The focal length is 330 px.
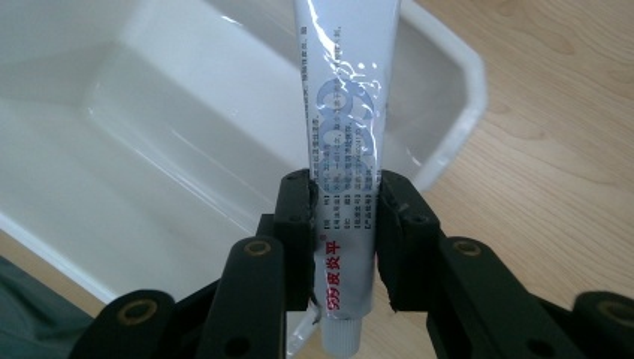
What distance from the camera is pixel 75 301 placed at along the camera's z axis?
0.287m

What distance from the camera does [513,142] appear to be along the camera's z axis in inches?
9.59

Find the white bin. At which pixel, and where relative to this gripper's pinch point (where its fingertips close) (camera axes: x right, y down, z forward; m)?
(90, 150), offset (-0.187, -0.029, 0.142)

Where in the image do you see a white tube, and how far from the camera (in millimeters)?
[344, 135], 87 millimeters

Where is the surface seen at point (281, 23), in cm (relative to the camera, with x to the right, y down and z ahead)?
(-2.6, -11.8, 24.4)

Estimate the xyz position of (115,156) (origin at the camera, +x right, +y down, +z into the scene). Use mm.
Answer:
(-163, -19, 262)

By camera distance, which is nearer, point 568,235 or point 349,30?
point 349,30

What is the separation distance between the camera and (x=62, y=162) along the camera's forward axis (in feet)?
0.769

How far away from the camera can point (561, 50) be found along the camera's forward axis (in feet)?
0.762

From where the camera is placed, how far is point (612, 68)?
0.231 m

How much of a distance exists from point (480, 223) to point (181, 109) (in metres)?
0.253

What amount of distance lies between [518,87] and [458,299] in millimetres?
233

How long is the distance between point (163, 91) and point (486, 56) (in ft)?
0.814

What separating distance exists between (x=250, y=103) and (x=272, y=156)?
0.145ft

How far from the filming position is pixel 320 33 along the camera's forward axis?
0.080m

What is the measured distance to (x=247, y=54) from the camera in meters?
0.249

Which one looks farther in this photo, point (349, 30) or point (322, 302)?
point (322, 302)

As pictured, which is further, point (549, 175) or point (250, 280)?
point (549, 175)

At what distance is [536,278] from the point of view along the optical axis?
257 millimetres
